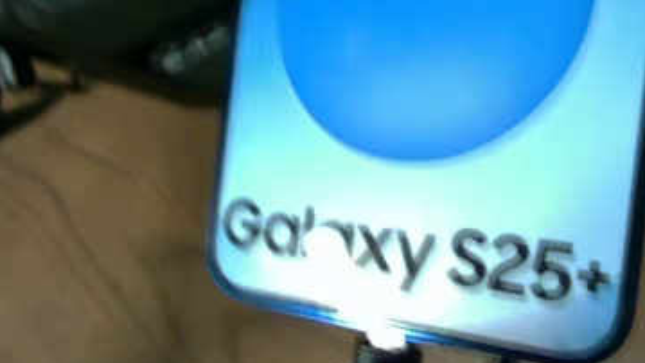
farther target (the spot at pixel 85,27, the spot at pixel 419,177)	spot at pixel 85,27
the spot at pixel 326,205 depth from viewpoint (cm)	9.6
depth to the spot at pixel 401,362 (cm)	9.2
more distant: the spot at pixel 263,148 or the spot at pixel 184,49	spot at pixel 184,49
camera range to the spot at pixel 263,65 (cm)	10.6
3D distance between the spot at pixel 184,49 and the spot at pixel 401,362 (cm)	7.6
